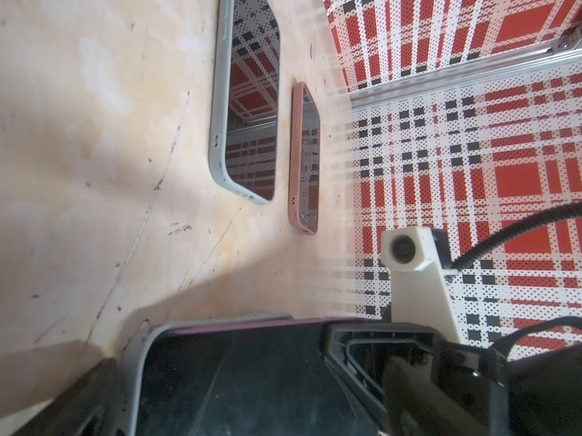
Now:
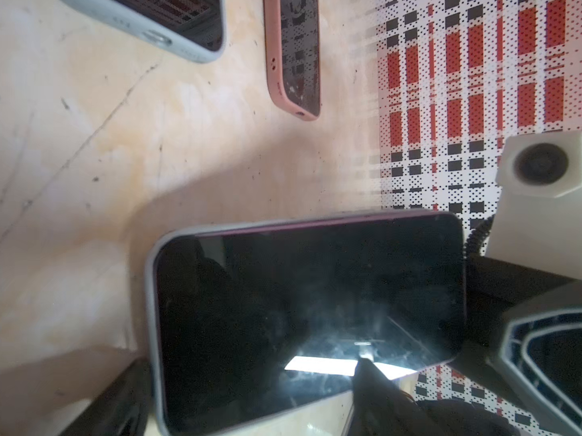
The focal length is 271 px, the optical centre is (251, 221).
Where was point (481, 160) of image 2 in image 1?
hidden
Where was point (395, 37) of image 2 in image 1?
[366, 171]
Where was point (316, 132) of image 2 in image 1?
[312, 242]
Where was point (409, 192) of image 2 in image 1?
[378, 295]
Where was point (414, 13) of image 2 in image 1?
[380, 157]
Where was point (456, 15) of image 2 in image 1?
[410, 165]
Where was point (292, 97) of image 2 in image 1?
[302, 221]
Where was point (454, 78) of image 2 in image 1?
[411, 208]
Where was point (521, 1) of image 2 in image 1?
[453, 165]
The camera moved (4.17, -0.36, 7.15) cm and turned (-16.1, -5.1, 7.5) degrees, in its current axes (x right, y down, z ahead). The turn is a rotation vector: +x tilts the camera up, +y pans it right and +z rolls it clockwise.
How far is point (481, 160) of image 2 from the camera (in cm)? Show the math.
In image 1: hidden, so can't triangulate
Estimated depth ≈ 51.4 cm
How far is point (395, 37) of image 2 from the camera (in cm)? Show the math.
In image 1: (366, 171)
Lens distortion: small, but non-square pixels can throw off triangulation
Estimated depth ≈ 56.4 cm
